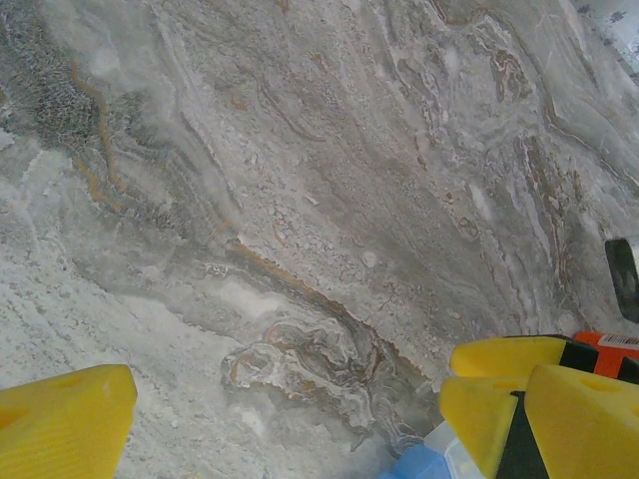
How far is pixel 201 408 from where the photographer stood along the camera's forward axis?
196 millimetres

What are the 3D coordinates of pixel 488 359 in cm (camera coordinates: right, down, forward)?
(9.9, 7.2, 23.5)

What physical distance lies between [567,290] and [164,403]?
0.341 meters

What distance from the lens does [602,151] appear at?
0.397 meters

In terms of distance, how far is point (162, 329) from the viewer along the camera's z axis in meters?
0.190

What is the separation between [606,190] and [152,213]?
1.397 feet

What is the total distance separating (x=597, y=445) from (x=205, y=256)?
17.5cm

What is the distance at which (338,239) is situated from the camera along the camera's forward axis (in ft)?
0.790

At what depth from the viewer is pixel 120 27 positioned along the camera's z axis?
0.623 feet

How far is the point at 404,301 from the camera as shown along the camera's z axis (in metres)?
0.262

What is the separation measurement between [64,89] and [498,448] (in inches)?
9.41

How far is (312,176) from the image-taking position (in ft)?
0.771

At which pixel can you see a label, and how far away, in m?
(611,342), 0.320 m

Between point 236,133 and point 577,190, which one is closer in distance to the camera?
point 236,133

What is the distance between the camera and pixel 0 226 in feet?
0.534

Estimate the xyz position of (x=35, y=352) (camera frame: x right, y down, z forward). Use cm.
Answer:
(-12.3, 4.8, 16.5)

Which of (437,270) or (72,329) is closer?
(72,329)

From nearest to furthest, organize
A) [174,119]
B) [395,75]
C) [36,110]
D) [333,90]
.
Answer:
[36,110] < [174,119] < [333,90] < [395,75]
